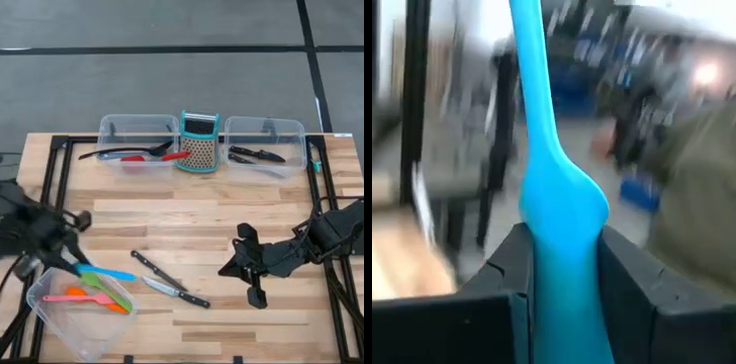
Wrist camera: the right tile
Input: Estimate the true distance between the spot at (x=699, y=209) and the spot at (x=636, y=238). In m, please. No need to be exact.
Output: 2.30 meters.
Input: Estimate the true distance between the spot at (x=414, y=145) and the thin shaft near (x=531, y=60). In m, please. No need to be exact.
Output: 0.71 meters.
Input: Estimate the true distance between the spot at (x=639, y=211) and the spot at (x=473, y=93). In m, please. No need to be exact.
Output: 2.09 meters.
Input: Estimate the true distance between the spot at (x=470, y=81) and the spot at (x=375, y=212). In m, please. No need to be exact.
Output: 2.74 meters.
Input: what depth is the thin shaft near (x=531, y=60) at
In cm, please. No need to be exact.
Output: 10 centimeters.
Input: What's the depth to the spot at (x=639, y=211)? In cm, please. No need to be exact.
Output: 346 centimeters.
